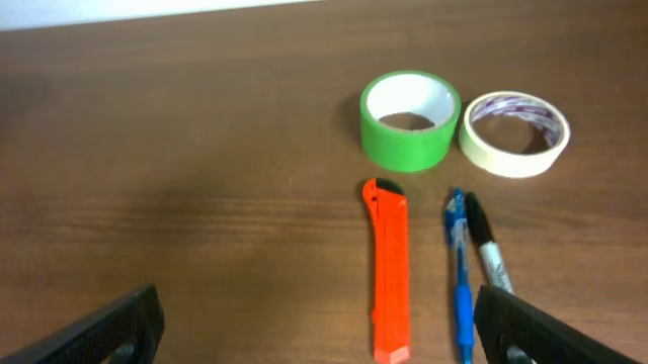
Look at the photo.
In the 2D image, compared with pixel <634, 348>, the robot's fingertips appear higher.
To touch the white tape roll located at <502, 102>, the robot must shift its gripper 184 millimeters to the right, 6 millimeters up and 267 millimeters forward.
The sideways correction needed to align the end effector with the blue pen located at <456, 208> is 114 millimeters to the right.
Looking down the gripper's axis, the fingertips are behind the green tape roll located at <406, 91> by 276 millimeters.
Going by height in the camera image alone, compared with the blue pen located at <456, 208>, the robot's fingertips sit lower.
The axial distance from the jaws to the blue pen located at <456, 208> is 173 millimeters.
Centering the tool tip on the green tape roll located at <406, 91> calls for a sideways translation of 86 millimeters to the right.
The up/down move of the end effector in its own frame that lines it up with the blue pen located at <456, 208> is 66 millimeters down.
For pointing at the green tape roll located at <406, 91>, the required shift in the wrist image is up.
